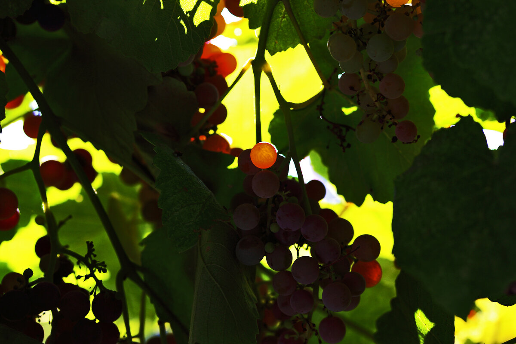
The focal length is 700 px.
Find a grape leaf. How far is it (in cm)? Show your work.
Location: (360, 155)
Edges: (279, 150), (430, 104)
Size in pixels = √((430 - 279)² + (150 - 104)²) = 158 px
Physical size ≈ 9.3 cm
Depth = focal length · physical size / size in pixels = 700 · 9.3 / 158 = 41.2 cm
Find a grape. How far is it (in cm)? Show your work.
Location: (74, 305)
Edges: (59, 309), (89, 300)
Size in pixels = √((89 - 59)² + (309 - 300)²) = 31 px
Physical size ≈ 1.6 cm
Depth = focal length · physical size / size in pixels = 700 · 1.6 / 31 = 36.1 cm
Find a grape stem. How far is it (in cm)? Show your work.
Location: (290, 136)
Edges: (268, 63), (311, 214)
Size in pixels = √((311 - 268)² + (214 - 63)²) = 157 px
Physical size ≈ 8.2 cm
Depth = focal length · physical size / size in pixels = 700 · 8.2 / 157 = 36.6 cm
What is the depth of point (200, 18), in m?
0.35
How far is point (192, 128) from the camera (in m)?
0.40
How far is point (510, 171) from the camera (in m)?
0.26
